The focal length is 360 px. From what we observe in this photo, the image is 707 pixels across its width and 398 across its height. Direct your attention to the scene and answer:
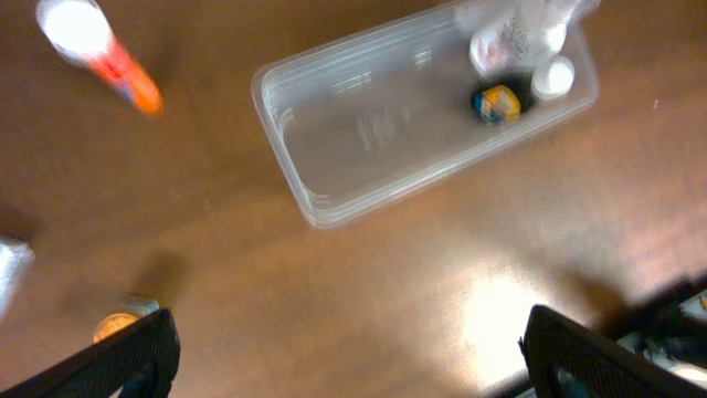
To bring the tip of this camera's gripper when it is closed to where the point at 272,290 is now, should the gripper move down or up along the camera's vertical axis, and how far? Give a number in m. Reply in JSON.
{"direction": "down", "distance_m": 0.059}

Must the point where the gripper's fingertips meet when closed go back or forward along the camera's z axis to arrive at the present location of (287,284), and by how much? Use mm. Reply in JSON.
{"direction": "forward", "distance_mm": 277}

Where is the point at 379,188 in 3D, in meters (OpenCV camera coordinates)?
(0.028, -0.013, 0.399)

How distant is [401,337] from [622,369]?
1.181 feet

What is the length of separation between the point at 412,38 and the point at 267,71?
0.172 metres

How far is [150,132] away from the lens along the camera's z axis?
0.345 m

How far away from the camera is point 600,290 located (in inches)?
18.47

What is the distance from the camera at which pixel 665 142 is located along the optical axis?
50.4cm

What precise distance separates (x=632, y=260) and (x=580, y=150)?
169 mm

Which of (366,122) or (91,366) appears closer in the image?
(91,366)

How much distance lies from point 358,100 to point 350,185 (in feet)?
0.310

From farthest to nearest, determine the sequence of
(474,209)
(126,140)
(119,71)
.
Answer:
(474,209) → (126,140) → (119,71)

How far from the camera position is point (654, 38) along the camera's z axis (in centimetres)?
50.4

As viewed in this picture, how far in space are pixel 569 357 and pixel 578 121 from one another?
48.4cm

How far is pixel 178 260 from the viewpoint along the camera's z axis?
34.7 cm

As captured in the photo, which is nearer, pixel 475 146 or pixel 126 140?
pixel 126 140

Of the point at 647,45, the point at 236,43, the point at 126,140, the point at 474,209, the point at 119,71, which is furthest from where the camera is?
the point at 647,45

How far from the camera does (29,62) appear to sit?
12.74 inches

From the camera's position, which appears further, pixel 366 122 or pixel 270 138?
pixel 366 122

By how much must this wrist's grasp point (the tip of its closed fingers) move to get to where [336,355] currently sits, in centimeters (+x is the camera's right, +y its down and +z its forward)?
(-1.8, 13.2, 28.7)

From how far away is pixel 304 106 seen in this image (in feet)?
1.251

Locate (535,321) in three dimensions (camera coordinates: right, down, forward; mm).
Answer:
(46, 31, 91)

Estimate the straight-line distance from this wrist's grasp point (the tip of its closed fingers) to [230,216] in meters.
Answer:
0.293

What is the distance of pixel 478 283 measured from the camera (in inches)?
16.77

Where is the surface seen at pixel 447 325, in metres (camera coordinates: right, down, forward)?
(0.108, 0.146, 0.415)

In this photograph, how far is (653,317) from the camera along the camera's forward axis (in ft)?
1.583

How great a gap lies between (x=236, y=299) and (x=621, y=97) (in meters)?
0.555
